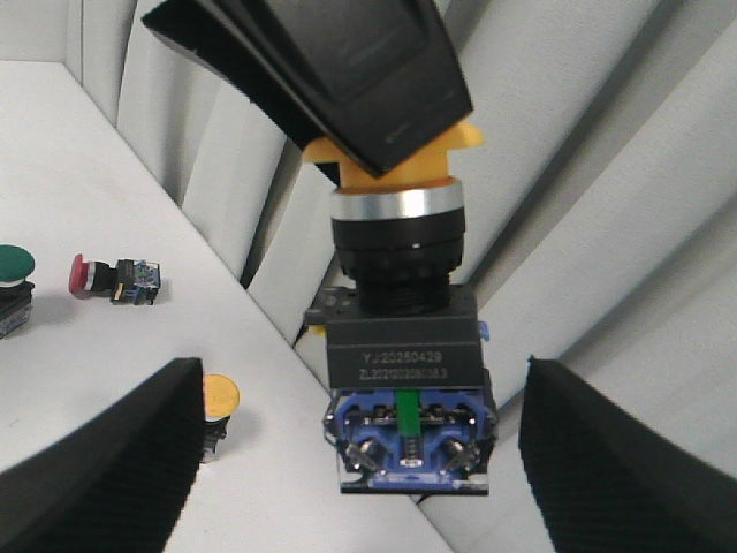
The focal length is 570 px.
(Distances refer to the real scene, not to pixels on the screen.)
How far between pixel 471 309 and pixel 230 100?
514 millimetres

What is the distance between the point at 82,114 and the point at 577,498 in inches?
31.09

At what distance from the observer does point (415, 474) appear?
0.110 meters

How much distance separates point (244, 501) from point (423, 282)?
1.411 ft

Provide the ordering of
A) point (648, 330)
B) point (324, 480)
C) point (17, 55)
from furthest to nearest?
point (17, 55) → point (324, 480) → point (648, 330)

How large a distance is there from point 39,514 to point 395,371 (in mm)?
63

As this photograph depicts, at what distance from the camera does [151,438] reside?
8.8cm

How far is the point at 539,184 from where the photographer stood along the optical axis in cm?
40.0

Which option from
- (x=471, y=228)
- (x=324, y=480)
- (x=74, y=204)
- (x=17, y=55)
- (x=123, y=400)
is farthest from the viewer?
(x=17, y=55)

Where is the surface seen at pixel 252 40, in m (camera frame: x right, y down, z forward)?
(-0.019, -0.037, 0.096)

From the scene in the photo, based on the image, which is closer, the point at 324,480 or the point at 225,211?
the point at 324,480

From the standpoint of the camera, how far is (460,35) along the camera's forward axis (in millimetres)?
412

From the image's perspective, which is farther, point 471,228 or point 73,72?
point 73,72

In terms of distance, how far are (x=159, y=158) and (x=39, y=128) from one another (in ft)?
0.463

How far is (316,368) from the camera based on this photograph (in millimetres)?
606

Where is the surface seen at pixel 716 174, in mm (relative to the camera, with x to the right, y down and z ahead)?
(191, -48, 310)

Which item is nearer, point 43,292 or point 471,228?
point 471,228

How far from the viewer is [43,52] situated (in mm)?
775

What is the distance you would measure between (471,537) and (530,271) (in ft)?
0.901

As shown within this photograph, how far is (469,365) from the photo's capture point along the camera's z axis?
0.104 meters

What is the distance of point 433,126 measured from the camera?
0.105 metres

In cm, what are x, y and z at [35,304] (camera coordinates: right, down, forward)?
(-29.8, 3.8, 51.8)

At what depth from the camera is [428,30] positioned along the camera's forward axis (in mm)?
101
